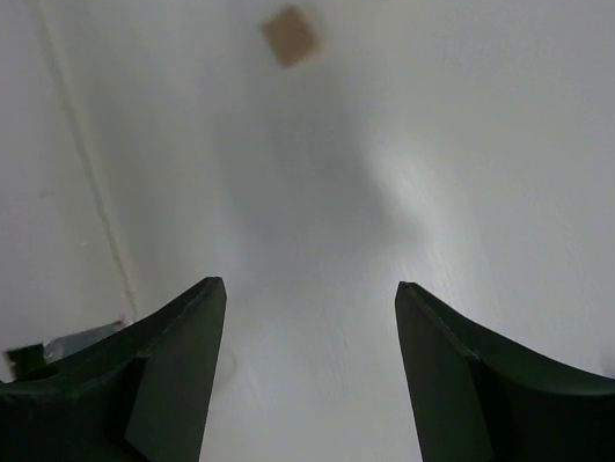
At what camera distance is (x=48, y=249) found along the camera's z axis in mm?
393

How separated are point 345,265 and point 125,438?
29.9 centimetres

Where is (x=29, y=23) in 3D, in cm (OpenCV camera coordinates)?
(-23.0, -17.2, 37.6)

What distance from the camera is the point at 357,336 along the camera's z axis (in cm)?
37.5

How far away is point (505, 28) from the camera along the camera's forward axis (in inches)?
13.23

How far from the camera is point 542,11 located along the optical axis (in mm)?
332

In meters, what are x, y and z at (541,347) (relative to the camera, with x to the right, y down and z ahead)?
(0.187, 0.093, 0.358)

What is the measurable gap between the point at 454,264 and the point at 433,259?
0.02m

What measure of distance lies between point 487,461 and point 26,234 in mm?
422

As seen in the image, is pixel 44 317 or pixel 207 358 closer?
pixel 207 358

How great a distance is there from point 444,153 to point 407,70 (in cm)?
7.0

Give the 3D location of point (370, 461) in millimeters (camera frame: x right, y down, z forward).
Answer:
(53, 196, 385)

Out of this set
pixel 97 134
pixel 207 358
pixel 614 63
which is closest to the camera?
pixel 207 358

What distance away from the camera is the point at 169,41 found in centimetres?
36.6

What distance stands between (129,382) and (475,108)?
33.3cm

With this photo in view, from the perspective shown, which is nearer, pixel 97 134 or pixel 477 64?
pixel 477 64

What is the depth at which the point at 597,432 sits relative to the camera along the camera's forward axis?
0.05 m

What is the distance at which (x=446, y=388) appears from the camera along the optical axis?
3.76 inches

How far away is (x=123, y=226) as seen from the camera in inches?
15.24

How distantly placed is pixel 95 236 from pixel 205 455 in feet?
0.70

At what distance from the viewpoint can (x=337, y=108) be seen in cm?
35.7

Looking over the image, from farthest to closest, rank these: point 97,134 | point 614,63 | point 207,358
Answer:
point 97,134, point 614,63, point 207,358
